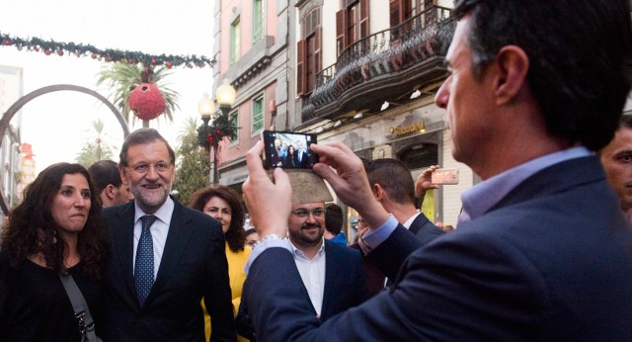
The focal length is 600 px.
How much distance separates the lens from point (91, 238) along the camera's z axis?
3.61 metres

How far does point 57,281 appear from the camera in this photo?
11.0 feet

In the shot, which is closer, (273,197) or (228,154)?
(273,197)

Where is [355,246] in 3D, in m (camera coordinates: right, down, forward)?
(0.31, 0.60, 4.78)

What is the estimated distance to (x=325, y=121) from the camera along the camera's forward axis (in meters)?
18.0

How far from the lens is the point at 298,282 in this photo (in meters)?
1.34

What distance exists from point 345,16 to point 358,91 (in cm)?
344

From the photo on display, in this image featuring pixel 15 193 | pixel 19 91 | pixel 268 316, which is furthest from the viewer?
pixel 19 91

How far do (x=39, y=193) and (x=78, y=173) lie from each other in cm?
29

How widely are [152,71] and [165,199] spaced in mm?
6830

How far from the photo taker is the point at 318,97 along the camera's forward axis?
16734 mm

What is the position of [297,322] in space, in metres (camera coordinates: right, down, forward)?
(-0.04, 0.31, 1.22)

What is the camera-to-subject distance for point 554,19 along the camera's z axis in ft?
3.60

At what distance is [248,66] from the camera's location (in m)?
23.2

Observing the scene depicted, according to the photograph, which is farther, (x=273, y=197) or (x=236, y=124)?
(x=236, y=124)

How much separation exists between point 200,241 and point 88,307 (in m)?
0.75

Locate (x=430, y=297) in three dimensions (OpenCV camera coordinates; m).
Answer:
(0.20, 0.22, 1.03)

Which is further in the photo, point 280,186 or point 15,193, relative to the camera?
point 15,193

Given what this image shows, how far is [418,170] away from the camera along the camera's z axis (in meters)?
13.6

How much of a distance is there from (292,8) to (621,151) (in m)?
18.2

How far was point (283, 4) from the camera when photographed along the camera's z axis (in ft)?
68.3

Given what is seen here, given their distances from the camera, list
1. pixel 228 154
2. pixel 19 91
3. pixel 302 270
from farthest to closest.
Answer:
pixel 19 91, pixel 228 154, pixel 302 270

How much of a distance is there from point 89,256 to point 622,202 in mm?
2942
